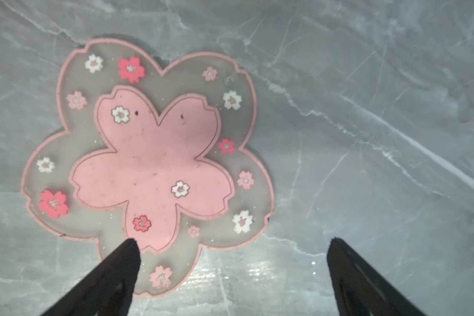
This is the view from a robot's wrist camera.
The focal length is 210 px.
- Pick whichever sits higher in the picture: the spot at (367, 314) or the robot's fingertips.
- In the picture, the robot's fingertips appear higher than the spot at (367, 314).
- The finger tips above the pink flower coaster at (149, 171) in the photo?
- No.
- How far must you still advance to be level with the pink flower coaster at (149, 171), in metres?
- 0.047 m or so.
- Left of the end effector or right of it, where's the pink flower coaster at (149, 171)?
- Confirmed: left.
